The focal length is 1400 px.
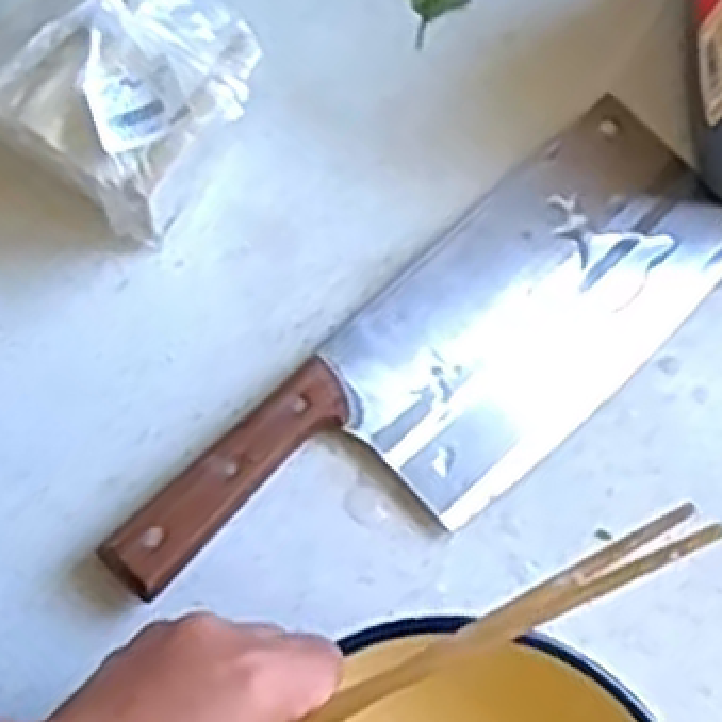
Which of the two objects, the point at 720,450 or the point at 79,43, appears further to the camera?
the point at 720,450

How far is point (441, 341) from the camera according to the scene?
1.932ft

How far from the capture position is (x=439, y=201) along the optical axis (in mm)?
608

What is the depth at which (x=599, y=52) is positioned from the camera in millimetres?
630

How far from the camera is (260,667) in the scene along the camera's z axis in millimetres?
444

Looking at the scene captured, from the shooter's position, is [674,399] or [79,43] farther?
[674,399]

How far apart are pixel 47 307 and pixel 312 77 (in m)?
0.15

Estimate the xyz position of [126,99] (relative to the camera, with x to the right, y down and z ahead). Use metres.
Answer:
(-0.087, -0.098, 0.513)

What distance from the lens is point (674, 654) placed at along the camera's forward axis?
58.0 cm

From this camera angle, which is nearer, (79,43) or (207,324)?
(79,43)

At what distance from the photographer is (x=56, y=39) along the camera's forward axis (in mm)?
504

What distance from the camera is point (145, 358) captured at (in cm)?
57.9

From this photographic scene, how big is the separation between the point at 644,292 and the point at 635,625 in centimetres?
13.7

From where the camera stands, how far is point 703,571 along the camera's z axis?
1.913ft

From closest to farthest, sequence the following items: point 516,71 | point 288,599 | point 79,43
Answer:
point 79,43, point 288,599, point 516,71

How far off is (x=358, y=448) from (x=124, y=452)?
3.76 inches

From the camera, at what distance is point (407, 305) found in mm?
594

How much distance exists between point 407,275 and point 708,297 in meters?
0.13

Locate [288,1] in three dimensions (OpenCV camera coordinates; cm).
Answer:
(-3.2, -16.0, 61.5)

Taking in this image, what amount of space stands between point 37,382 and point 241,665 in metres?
0.19

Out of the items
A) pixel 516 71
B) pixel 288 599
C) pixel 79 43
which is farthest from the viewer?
pixel 516 71

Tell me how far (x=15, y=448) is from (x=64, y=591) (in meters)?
0.06

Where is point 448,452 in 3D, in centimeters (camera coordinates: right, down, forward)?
(3.4, 3.6, 57.5)
